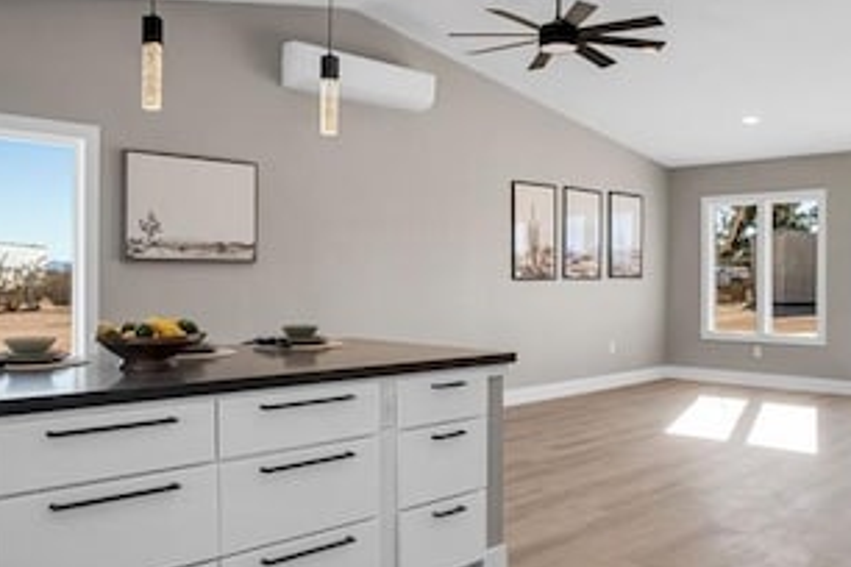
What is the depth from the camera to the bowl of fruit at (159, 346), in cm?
281.1
